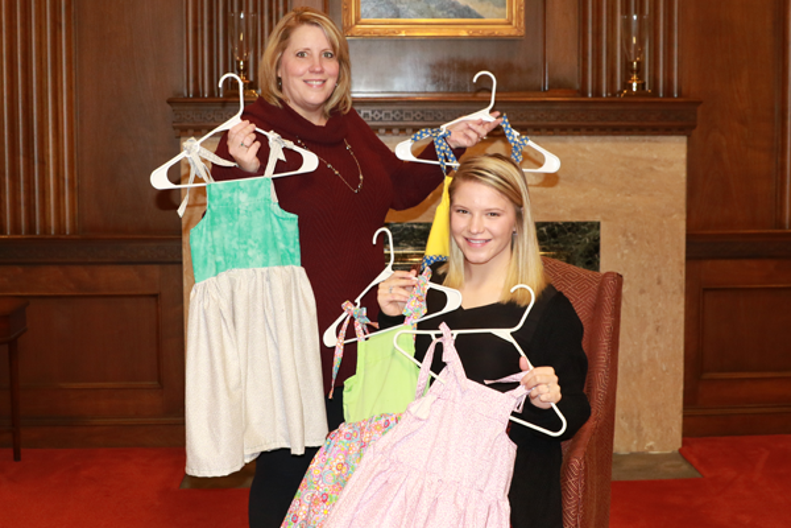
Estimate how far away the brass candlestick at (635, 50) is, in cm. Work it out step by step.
Endpoints: (635, 14), (635, 96)
True size: about 38.9 cm
Size in the image = 96 - 14 = 82 px
Focal length: about 780 px
Depth = focal length * true size / size in the image = 780 * 38.9 / 82 = 370.0 cm
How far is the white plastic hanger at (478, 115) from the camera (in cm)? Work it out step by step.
Endpoints: (401, 159), (494, 75)
True size: about 35.8 cm
Size in the image = sqrt((494 - 401)^2 + (159 - 75)^2) = 125 px
Depth = focal length * true size / size in the image = 780 * 35.8 / 125 = 223.4 cm
